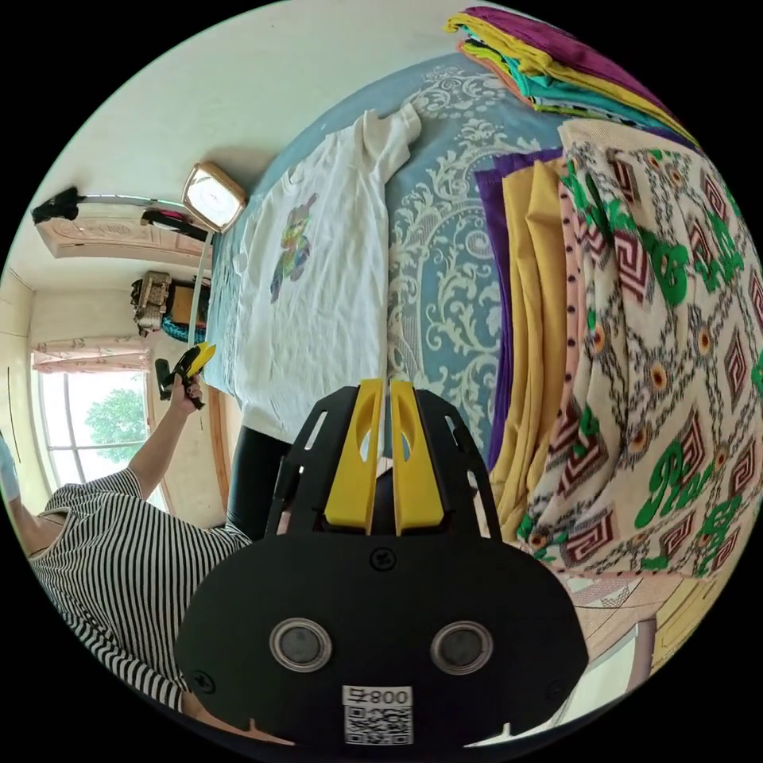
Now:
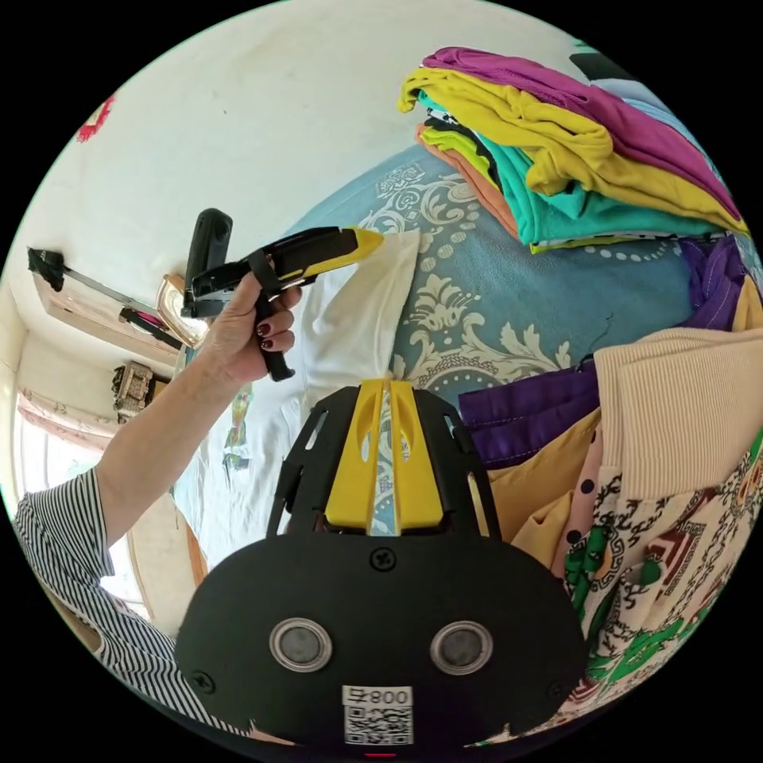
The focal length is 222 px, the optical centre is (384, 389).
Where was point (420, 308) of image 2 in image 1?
[463, 131]
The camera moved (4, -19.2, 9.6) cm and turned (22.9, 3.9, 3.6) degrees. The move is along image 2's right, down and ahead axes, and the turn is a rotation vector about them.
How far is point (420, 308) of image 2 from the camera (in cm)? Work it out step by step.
Same point in image 1: (463, 131)
Lens distortion: too large to triangulate
Depth: about 20.7 cm
